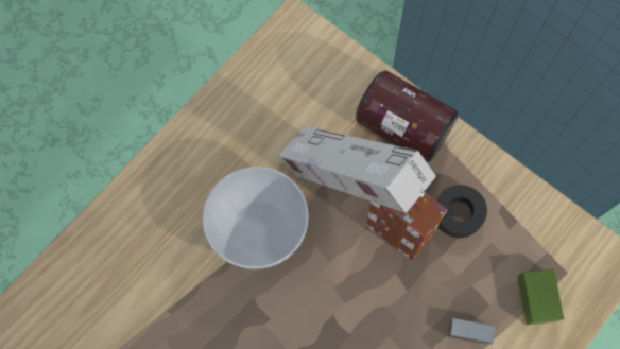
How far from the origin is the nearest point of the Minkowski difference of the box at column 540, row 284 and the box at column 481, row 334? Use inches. 1.6
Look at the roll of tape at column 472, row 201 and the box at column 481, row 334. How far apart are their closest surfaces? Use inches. 4.1
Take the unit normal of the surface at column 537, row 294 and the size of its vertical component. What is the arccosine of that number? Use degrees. 0
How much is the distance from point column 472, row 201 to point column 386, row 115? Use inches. 5.9
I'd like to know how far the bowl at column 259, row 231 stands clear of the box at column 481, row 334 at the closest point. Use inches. 7.9
